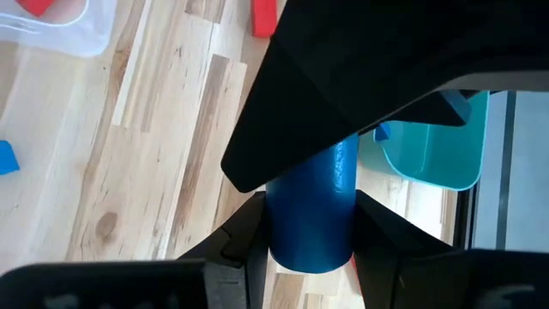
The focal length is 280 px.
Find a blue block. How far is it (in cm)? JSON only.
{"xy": [9, 161], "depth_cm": 26.8}
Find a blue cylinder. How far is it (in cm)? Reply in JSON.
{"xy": [311, 194], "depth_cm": 7.8}
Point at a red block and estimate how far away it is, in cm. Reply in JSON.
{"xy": [266, 13], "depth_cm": 35.6}
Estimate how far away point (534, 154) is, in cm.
177.7
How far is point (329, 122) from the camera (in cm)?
5.6
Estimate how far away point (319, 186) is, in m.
0.078
